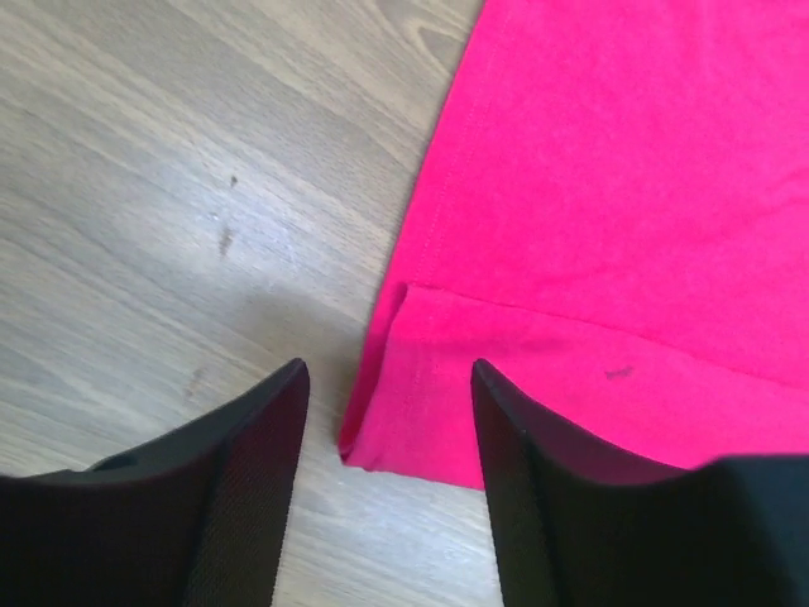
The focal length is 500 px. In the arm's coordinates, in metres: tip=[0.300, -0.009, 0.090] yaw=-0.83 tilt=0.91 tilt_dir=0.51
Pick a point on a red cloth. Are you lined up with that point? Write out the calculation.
Red cloth: at (604, 237)
Where the gripper would land if it went straight down: (345, 352)
Offset right in the picture ≈ 0.134 m
Offset up in the picture ≈ 0.056 m
Picture right, in the arm's axes = (cos(yaw), sin(yaw)) = (cos(-0.83), sin(-0.83)) = (0.675, -0.738)
Picture up, in the arm's axes = (-sin(yaw), cos(yaw)) = (0.738, 0.675)
Move = offset right × picture right + offset up × picture up = 0.134 × (0.675, -0.738) + 0.056 × (0.738, 0.675) = (0.132, -0.061) m
New position = tip + move = (0.300, -0.009) + (0.132, -0.061) = (0.432, -0.070) m
Distance to move = √(0.132² + (-0.061)²) = 0.145 m
Lined up (within 0.02 m)? 0.145 ≥ 0.02, so no
